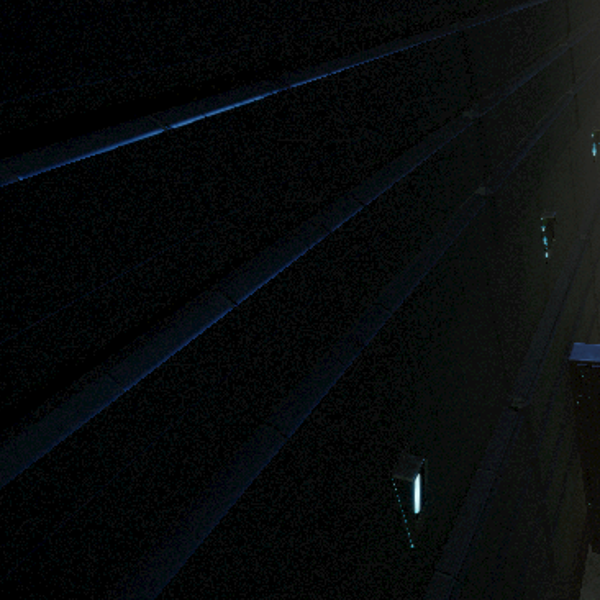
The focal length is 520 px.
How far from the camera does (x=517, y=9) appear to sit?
23.2ft

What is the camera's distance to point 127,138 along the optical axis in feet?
7.55

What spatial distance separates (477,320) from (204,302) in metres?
4.52

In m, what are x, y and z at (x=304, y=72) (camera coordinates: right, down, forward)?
(0.02, -1.48, 3.35)

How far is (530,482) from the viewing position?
24.7 feet

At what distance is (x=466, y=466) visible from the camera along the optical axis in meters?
6.11

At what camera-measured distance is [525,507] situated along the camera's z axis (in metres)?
7.32

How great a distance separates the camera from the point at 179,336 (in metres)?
2.58

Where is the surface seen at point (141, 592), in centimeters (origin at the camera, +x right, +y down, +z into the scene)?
(-71, 131, 246)

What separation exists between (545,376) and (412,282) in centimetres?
484

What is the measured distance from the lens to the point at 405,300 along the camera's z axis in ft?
14.4

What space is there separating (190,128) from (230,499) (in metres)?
1.93

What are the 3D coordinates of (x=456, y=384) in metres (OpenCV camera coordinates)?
(1.75, 0.93, 5.86)

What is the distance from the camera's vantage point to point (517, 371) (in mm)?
7742

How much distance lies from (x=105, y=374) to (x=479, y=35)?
18.4 feet

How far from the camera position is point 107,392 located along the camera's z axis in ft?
7.48
